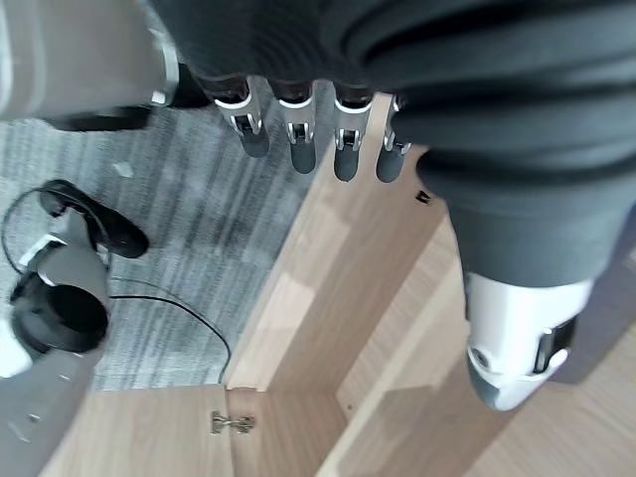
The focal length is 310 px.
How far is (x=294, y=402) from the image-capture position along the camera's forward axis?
841mm

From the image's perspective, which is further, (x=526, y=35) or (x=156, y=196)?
(x=156, y=196)

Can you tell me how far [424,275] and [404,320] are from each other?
12.6 centimetres

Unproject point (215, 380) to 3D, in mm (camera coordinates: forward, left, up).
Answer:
(846, 296, -333)

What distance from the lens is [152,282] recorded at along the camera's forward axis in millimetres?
674

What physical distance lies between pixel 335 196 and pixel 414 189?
0.20m

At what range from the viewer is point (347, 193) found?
0.67 m

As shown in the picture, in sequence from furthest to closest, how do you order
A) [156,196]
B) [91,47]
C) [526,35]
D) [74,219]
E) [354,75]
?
[156,196]
[74,219]
[91,47]
[354,75]
[526,35]

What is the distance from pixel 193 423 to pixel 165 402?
0.275ft

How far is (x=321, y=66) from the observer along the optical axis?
0.215ft

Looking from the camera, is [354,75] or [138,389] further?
[138,389]

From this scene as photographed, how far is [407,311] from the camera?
804 mm

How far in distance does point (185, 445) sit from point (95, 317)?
41.8cm

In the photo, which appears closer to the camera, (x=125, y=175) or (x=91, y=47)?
(x=91, y=47)

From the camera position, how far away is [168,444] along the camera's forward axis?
640mm

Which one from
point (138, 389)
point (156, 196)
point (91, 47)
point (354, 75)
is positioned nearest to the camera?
point (354, 75)

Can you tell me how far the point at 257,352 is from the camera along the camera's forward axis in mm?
778

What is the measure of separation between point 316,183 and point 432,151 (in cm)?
62.6

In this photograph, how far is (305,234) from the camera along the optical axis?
677 millimetres

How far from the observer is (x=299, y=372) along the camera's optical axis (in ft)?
2.81

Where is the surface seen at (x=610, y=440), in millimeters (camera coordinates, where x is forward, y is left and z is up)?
(452, -415, -268)

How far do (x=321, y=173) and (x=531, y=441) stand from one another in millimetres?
619

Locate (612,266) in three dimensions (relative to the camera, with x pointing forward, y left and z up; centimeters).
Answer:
(35.1, -32.1, -1.2)
